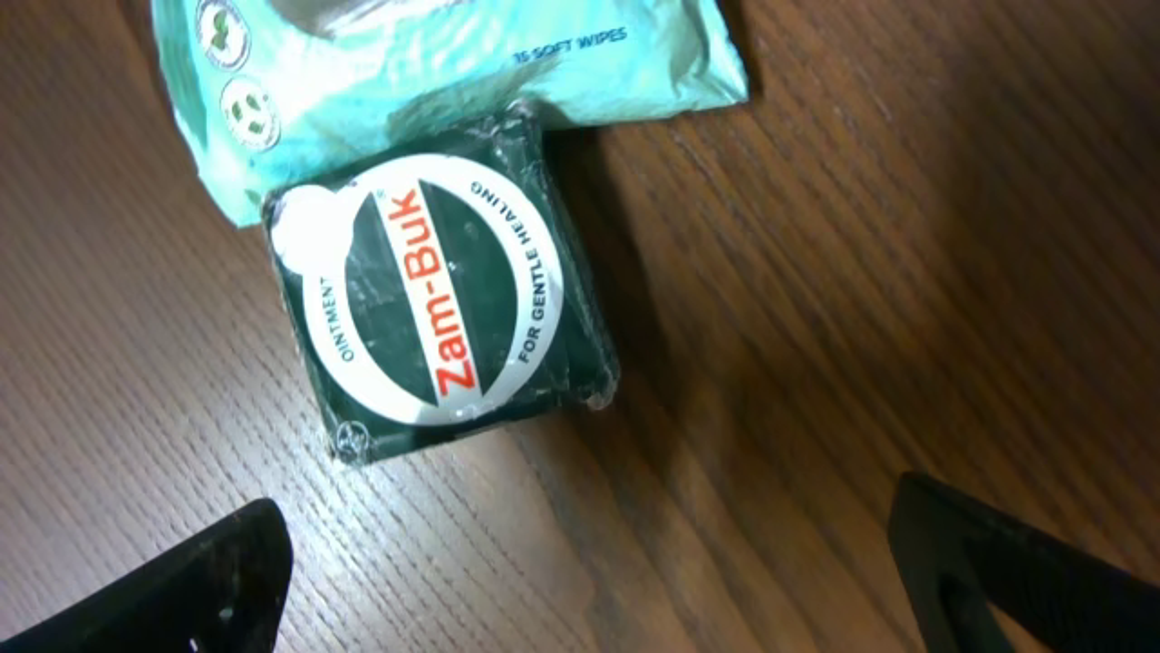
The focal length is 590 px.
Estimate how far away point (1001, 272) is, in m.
0.135
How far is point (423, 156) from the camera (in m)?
0.120
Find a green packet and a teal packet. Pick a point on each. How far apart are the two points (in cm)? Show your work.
Green packet: pixel (428, 254), depth ≈ 12.2 cm
Teal packet: pixel (312, 82), depth ≈ 11.2 cm
Difference in the image plane ≈ 3.7 cm
Depth difference = 12.2 − 11.2 = 1.0 cm
Straight-line distance = √(difference in the image plane² + depth difference²) = √(3.7² + 1.0²) = 3.8 cm
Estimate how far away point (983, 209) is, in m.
0.135
